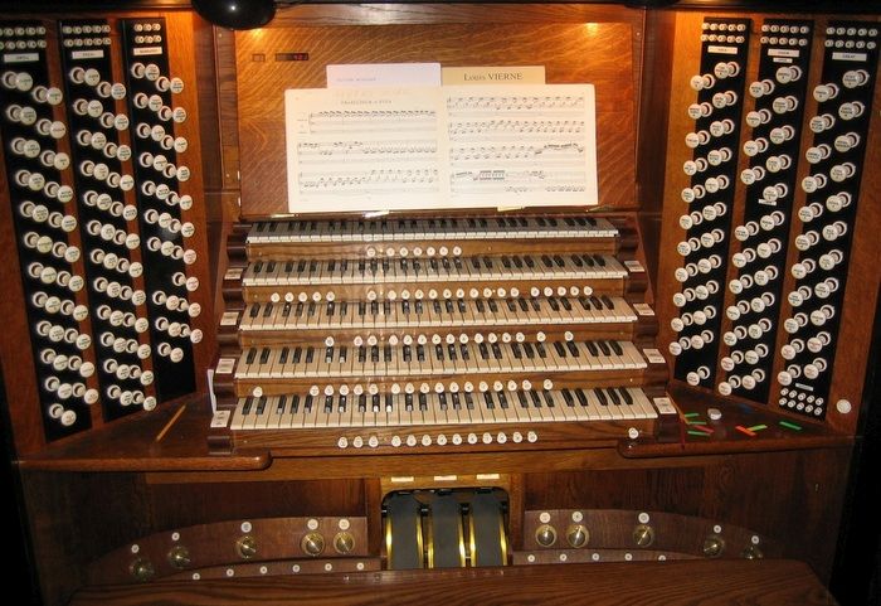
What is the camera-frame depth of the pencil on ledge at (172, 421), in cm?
280.0
